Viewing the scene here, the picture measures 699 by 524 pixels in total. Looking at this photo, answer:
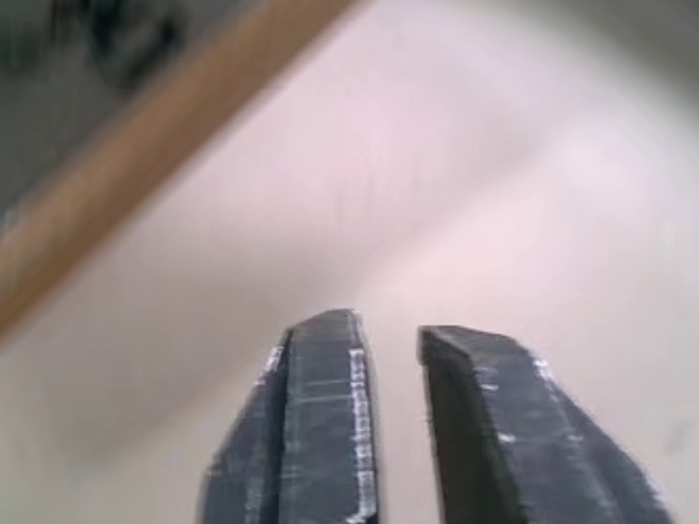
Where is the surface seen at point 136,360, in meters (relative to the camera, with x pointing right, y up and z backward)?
(-0.057, -0.026, -0.220)

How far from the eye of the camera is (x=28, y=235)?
15.7cm

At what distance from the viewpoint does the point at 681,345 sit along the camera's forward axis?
0.213 metres

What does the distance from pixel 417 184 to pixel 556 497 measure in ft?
0.611

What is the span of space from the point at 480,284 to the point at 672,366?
0.053 meters

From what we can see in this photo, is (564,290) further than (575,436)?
Yes

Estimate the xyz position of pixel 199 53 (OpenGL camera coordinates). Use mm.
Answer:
(-29, 40, -163)

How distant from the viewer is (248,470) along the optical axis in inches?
2.85

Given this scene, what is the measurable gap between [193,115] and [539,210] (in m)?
0.116

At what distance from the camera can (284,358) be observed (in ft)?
0.287

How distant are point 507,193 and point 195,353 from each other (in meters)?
0.101

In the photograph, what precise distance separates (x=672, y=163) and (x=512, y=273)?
0.203 feet

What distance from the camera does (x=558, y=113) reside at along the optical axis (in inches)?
10.34

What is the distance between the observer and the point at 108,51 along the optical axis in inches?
6.50

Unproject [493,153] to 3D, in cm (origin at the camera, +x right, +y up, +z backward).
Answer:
(4.3, 3.2, -25.4)

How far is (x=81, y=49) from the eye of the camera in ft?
0.544

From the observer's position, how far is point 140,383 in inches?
8.52

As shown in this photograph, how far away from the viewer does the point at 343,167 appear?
0.253 meters

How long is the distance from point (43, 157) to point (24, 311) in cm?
3.0
